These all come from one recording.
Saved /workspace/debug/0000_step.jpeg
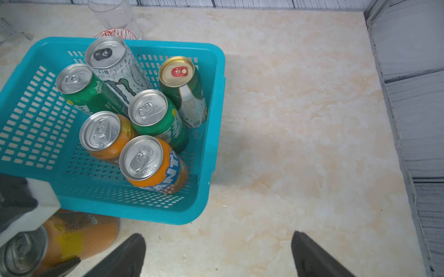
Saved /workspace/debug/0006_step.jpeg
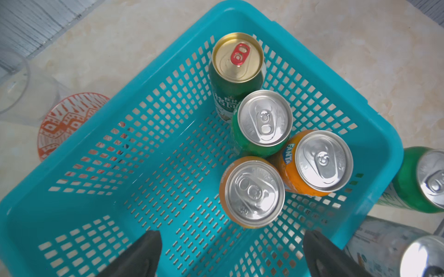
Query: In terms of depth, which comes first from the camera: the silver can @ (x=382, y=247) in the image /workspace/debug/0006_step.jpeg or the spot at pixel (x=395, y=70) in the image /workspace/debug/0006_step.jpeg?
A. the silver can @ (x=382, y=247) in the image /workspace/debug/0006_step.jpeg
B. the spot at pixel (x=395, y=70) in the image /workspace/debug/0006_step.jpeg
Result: A. the silver can @ (x=382, y=247) in the image /workspace/debug/0006_step.jpeg
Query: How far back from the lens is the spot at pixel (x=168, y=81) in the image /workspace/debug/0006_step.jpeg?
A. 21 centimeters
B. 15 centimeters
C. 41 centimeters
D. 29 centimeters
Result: A. 21 centimeters
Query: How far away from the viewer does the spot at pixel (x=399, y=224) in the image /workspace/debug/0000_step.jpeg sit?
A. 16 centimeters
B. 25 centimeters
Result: B. 25 centimeters
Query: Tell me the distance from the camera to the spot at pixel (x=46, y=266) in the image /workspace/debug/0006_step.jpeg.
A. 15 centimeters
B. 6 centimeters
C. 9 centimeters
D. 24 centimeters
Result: A. 15 centimeters
